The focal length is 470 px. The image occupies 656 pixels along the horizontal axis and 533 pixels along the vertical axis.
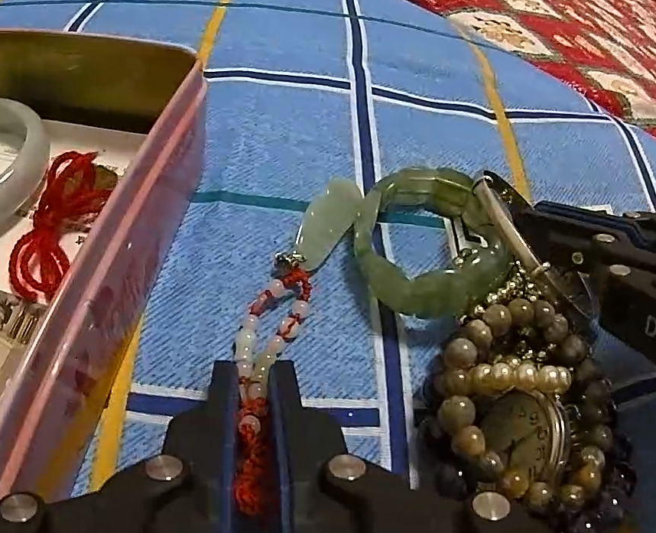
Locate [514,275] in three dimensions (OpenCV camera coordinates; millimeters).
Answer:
(60, 3, 142)

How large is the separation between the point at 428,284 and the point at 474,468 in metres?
0.055

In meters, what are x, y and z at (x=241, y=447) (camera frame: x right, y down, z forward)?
(-0.020, 0.044, 0.107)

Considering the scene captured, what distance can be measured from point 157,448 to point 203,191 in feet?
0.311

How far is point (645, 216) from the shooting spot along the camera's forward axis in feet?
0.523

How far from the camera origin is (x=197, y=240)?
15.4cm

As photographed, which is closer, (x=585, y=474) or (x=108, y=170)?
(x=585, y=474)

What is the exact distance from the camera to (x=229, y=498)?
0.239ft

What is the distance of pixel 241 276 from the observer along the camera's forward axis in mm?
149

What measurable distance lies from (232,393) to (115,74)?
4.88 inches

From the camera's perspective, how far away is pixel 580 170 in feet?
0.693

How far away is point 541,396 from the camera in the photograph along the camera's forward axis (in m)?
0.112

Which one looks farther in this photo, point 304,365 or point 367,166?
point 367,166

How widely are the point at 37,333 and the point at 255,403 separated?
0.196 feet

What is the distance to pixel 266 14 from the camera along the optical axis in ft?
0.813

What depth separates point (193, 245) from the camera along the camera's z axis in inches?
5.99

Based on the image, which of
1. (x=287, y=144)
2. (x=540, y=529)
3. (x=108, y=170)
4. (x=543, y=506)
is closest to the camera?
(x=540, y=529)

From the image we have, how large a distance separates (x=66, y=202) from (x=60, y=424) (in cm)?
8.2

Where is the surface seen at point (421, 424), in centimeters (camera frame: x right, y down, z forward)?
(2.8, 4.4, 12.8)

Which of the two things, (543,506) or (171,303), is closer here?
(543,506)

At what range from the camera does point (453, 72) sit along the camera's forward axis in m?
0.244

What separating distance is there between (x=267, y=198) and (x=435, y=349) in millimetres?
80

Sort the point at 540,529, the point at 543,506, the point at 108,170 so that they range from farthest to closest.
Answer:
the point at 108,170 → the point at 543,506 → the point at 540,529
